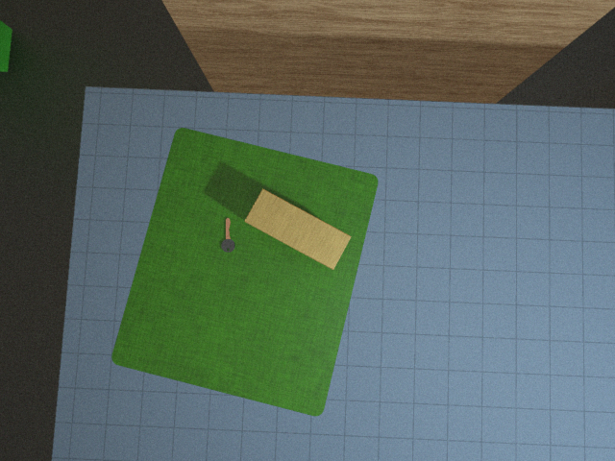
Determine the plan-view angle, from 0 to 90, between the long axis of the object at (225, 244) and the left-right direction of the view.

80 degrees.

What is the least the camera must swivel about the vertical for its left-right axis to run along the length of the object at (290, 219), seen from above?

29 degrees.

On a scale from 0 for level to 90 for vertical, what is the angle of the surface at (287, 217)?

0 degrees.

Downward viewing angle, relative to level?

86 degrees.

